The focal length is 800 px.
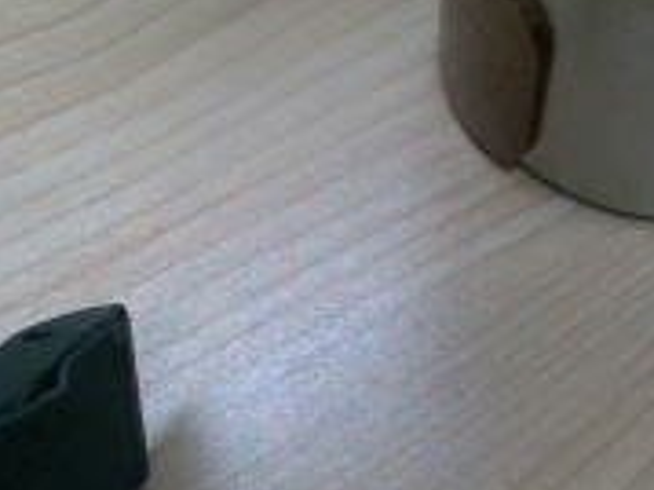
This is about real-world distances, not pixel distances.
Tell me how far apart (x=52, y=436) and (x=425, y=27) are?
92 mm

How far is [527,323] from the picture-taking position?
105mm

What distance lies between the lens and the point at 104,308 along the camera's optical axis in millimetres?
87

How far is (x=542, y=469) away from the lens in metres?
0.095

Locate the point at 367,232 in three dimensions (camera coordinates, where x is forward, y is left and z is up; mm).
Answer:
(115, -6, 2)

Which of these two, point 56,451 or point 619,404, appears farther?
point 619,404

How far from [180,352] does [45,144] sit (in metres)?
0.043

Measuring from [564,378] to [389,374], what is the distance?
0.076 ft

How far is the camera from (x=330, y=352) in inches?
4.18

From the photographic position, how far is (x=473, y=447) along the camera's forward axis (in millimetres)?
97

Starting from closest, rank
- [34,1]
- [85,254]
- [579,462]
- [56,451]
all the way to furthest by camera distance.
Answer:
1. [56,451]
2. [579,462]
3. [85,254]
4. [34,1]

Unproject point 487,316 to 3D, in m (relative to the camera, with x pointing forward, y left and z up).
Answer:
(0.107, -0.022, -0.010)

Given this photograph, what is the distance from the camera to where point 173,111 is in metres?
0.129

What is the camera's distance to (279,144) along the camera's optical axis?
124 millimetres

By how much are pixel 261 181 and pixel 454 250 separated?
3.1cm

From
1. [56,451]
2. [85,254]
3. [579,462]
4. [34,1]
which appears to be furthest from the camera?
[34,1]

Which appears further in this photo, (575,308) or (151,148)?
(151,148)

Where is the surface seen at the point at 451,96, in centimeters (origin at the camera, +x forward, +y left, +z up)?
(12.3, -1.9, 2.3)

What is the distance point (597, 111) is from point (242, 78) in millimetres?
59

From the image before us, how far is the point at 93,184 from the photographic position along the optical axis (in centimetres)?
12.3

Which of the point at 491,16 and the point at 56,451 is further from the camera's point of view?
the point at 491,16

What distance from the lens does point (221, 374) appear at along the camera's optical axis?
10.6 centimetres
